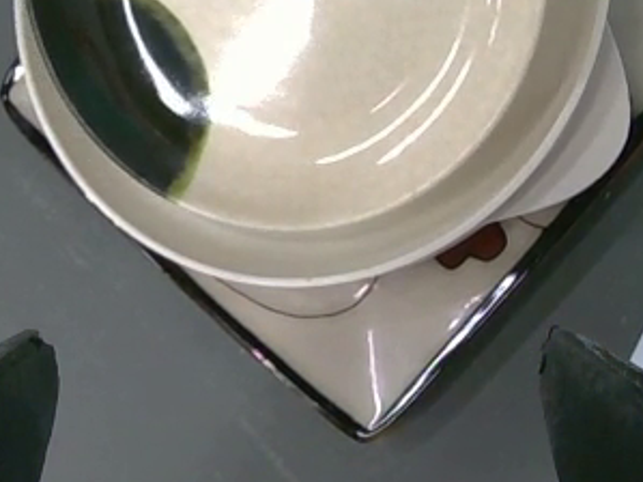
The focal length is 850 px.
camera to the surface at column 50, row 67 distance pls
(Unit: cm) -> The camera is 25.6 centimeters from the surface at column 50, row 67.
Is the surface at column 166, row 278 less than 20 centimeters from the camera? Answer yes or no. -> No
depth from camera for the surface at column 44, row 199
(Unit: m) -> Roughly 0.357 meters from the viewpoint.
